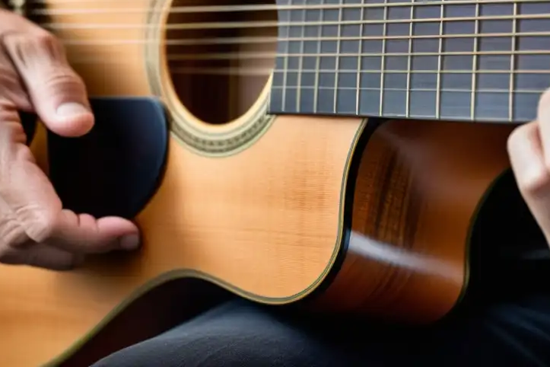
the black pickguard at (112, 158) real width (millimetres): 71
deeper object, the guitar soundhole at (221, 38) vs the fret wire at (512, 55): guitar soundhole
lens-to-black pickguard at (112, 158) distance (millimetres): 697
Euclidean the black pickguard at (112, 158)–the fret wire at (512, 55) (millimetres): 263
